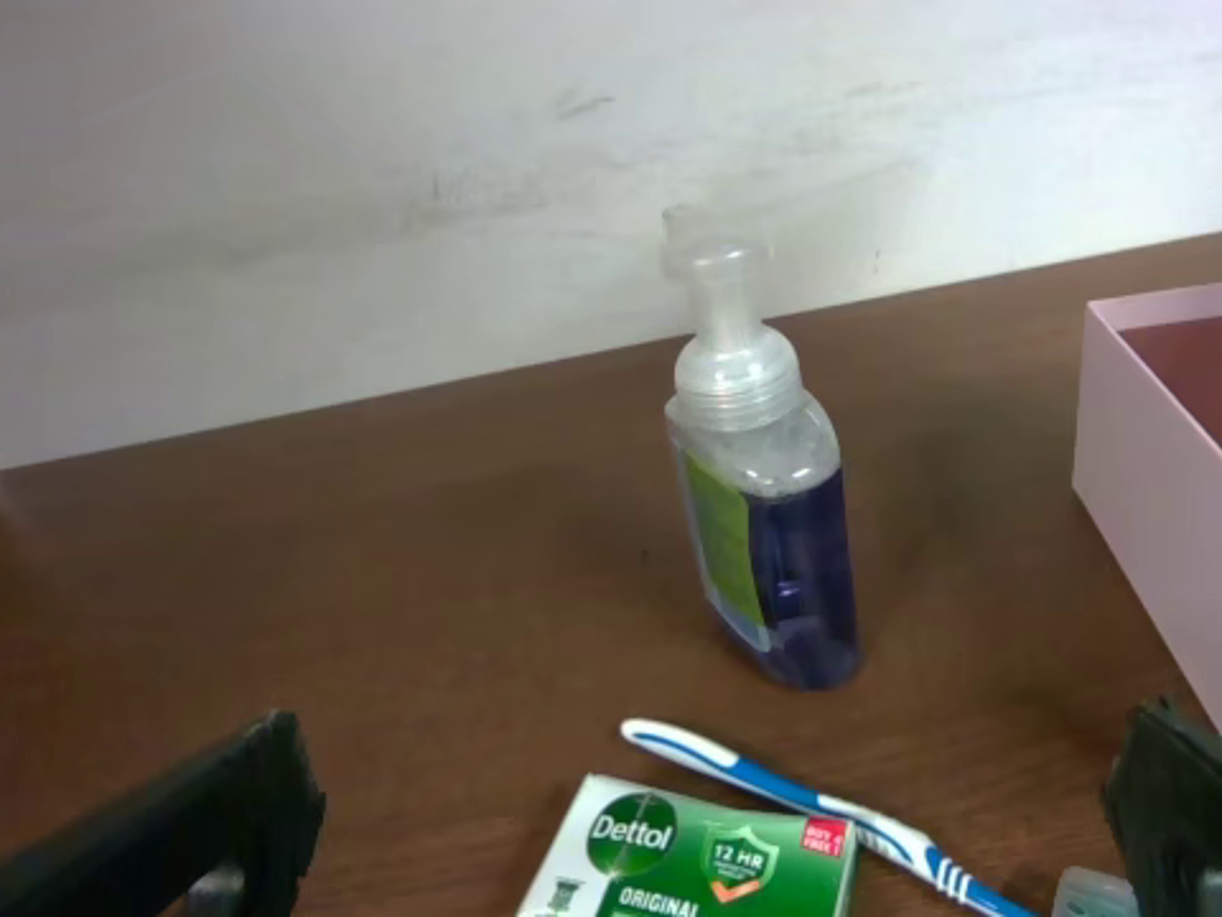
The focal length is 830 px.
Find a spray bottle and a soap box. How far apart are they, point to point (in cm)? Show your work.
Spray bottle: pixel (749, 424), depth ≈ 25.6 cm
Soap box: pixel (658, 854), depth ≈ 23.5 cm
Gap across the image ≈ 12.6 cm
Depth gap = 25.6 − 23.5 = 2.1 cm
Straight-line distance = √(gap across the image² + depth gap²) = √(12.6² + 2.1²) = 12.8 cm
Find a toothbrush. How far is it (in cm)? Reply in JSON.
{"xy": [663, 739], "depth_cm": 29.6}
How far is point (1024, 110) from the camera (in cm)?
56.2
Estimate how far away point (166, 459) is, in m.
0.606
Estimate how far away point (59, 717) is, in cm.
38.4
